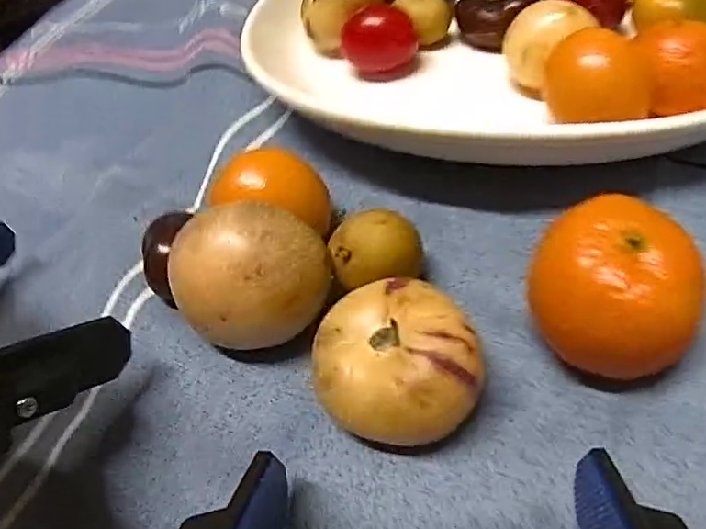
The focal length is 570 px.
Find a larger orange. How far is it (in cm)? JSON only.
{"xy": [617, 275], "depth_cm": 11.9}
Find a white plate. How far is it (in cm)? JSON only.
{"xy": [465, 106], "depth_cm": 21.0}
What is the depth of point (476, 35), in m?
0.23
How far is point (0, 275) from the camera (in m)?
0.19
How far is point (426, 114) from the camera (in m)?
0.21
